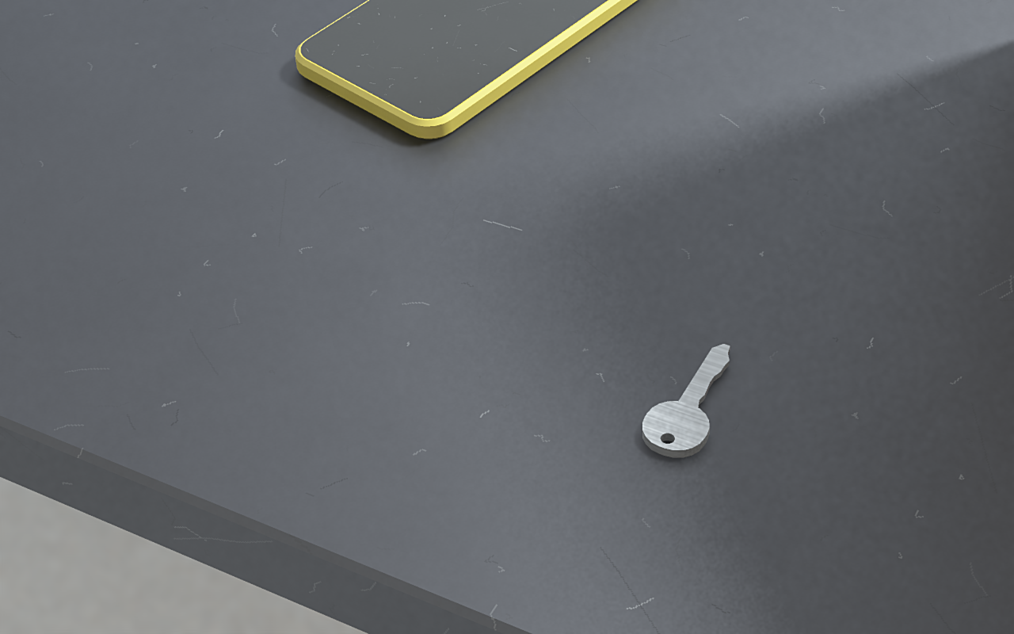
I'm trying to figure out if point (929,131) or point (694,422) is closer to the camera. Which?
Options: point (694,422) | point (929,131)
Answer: point (694,422)
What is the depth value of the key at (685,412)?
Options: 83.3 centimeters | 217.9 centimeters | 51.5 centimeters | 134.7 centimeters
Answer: 51.5 centimeters
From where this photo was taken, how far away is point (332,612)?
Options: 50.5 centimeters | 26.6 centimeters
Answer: 50.5 centimeters
